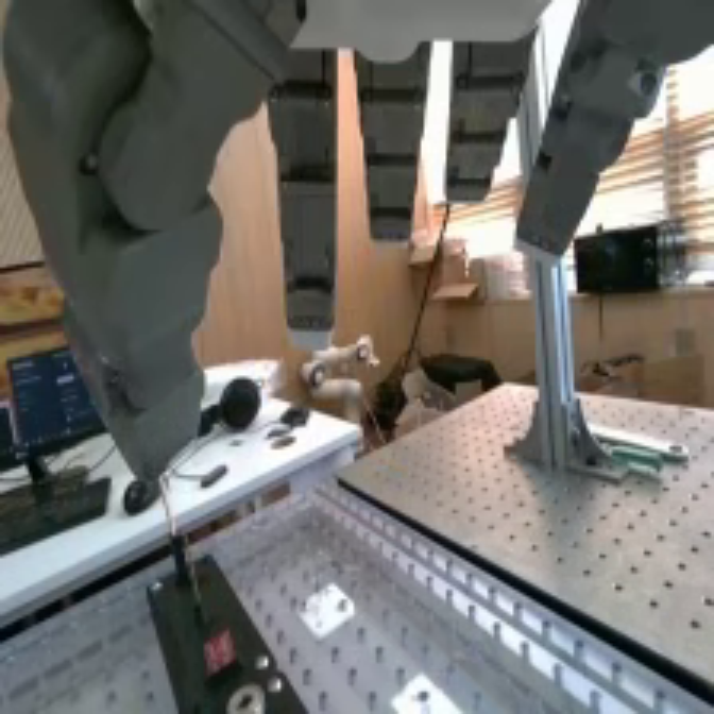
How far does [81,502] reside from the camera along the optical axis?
87.1 cm

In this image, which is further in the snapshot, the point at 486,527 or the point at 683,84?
the point at 683,84

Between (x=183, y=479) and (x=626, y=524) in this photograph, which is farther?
(x=183, y=479)

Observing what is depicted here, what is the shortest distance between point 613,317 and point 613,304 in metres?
0.052

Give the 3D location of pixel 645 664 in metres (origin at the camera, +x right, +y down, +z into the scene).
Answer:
(0.186, 0.153, 0.284)

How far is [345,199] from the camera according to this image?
128.77 inches

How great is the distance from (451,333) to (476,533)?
2.988 metres

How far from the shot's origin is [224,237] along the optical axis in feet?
8.919

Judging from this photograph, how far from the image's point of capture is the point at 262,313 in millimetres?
2855

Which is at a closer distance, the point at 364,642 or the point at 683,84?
the point at 364,642

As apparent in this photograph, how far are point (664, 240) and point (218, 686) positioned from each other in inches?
99.03

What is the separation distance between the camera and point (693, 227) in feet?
7.154

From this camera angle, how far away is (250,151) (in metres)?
2.831

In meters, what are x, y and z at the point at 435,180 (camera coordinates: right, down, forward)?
(0.615, -1.106, 3.650)

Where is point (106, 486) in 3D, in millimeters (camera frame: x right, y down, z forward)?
(-537, 208, 914)

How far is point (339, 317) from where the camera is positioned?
322.1cm

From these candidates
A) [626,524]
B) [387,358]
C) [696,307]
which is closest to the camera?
[626,524]

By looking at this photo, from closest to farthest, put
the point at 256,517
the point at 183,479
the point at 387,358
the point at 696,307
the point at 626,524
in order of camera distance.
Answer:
the point at 626,524 < the point at 256,517 < the point at 183,479 < the point at 696,307 < the point at 387,358

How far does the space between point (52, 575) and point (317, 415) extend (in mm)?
595

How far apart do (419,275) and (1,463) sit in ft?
9.927

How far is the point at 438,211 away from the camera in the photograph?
3635 mm

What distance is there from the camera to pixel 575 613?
324mm

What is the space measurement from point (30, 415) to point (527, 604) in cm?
106.0
